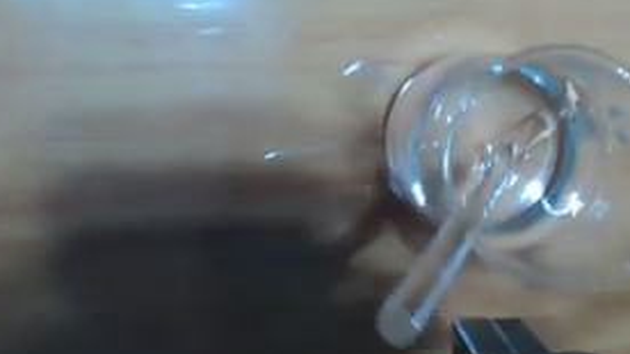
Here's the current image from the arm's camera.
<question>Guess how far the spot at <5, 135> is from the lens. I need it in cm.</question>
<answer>40.6</answer>
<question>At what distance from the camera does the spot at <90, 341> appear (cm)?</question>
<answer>42.6</answer>
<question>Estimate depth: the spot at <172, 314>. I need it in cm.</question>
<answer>42.9</answer>
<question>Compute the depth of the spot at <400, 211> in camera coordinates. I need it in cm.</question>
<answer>43.8</answer>
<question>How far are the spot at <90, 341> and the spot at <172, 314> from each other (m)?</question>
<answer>0.035</answer>
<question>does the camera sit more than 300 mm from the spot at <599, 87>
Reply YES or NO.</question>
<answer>YES.</answer>
